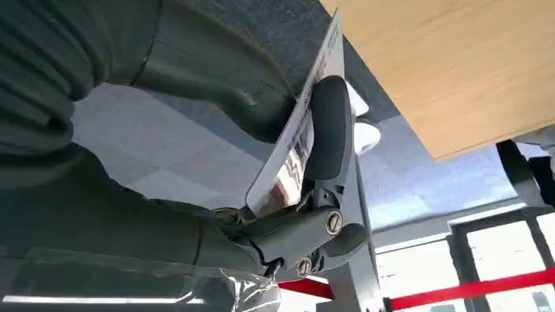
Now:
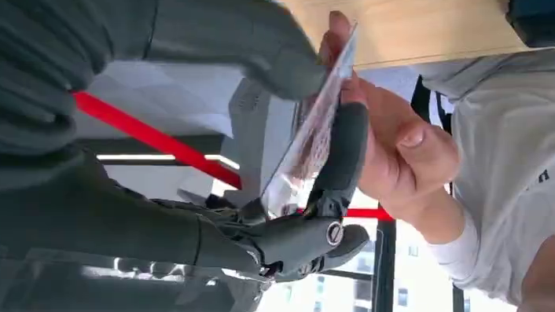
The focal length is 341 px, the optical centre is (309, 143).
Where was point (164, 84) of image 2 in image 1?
[212, 197]
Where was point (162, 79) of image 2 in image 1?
[210, 194]
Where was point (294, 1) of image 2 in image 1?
[415, 102]
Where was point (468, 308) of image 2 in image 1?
out of view
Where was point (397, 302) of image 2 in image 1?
out of view
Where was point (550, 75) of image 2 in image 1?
out of view
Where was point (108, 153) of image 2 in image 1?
hidden
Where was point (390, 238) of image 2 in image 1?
[482, 303]
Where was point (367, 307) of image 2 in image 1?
out of view
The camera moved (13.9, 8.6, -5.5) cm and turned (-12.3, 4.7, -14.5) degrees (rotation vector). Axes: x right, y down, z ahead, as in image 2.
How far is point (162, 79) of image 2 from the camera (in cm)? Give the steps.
Same point in image 1: (210, 194)
Lens distortion: small
Without the rotation = (210, 194) rotated by (12.3, -4.7, 14.5) degrees = (179, 91)
Parallax in x = 179 - 162 = 17 px
Pixels from centre = 179 - 309 = -130 px
Depth = (focal length · move right - pixels from centre · move ahead) / parallax = (341 · 13.9 - (-130) · (-5.5)) / 17 = (4739.9 - 715) / 17 = 4024.9 / 17 = 236.8 cm
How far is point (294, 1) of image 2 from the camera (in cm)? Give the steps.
Same point in image 1: (415, 102)
Lens distortion: small
Without the rotation = (415, 102) rotated by (12.3, -4.7, 14.5) degrees = (405, 53)
Parallax in x = 405 - 294 = 111 px
Pixels from centre = 405 - 309 = 96 px
Depth = (focal length · move right - pixels from centre · move ahead) / parallax = (341 · 13.9 - 96 · (-5.5)) / 111 = (4739.9 - (-528)) / 111 = 5267.9 / 111 = 47.5 cm
